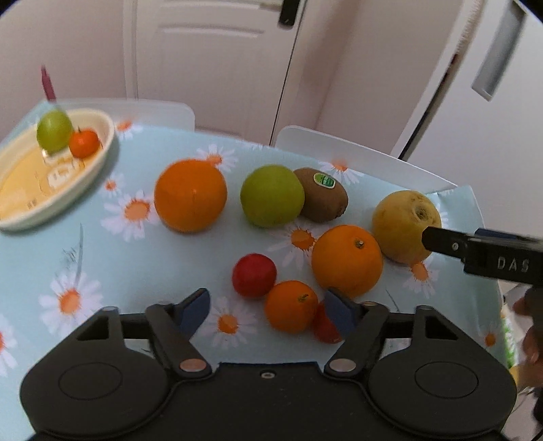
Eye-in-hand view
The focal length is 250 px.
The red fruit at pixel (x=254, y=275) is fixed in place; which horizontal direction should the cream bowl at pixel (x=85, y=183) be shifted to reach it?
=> right
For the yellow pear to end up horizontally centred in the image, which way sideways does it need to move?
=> left
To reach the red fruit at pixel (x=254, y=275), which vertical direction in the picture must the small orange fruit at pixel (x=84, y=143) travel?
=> down
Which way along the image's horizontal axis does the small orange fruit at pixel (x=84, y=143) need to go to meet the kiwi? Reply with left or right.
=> right
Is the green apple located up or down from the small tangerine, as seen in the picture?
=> up
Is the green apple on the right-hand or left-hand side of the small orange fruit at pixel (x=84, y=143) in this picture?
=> right
